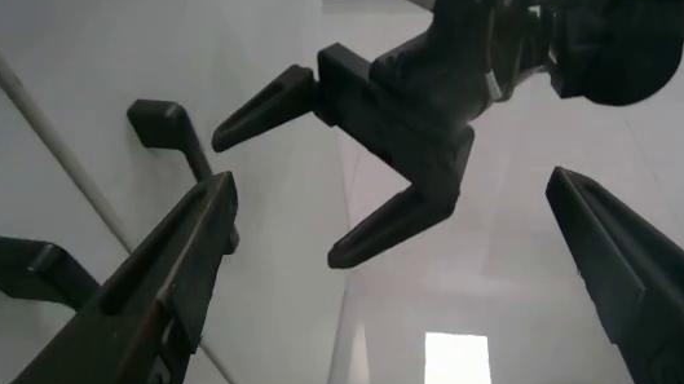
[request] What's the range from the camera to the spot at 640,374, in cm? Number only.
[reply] 8.2
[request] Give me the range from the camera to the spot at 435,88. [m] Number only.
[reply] 0.199
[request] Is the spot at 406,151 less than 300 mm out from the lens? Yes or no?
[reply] Yes.
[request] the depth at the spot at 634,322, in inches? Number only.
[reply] 3.2
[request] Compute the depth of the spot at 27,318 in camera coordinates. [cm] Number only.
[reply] 15.9
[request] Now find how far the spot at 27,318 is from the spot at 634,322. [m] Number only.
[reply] 0.193
